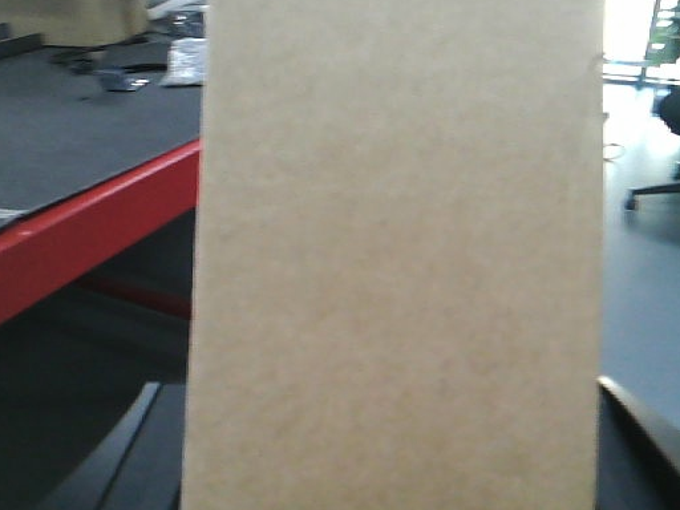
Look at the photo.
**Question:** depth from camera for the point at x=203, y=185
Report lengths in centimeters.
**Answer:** 8.2 cm

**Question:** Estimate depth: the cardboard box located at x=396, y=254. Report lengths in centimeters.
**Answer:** 8.0 cm

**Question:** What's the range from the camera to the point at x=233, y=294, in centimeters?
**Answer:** 8.1 cm

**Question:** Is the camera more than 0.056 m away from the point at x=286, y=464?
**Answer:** yes

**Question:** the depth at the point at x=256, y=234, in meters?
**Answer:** 0.081 m

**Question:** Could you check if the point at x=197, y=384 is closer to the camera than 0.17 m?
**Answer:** yes

